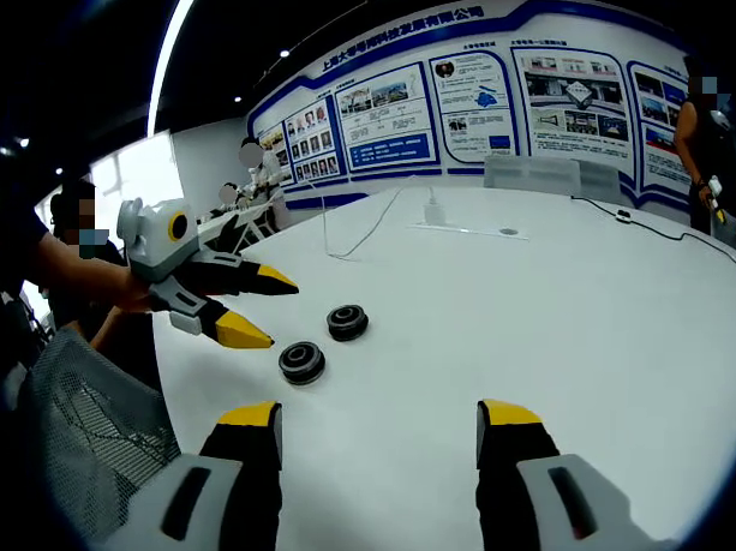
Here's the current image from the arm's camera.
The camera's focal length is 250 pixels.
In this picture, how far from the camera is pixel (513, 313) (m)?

0.24 m, roughly.

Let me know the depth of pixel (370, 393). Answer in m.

Approximately 0.19 m.

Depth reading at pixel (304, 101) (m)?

2.66 m or so.

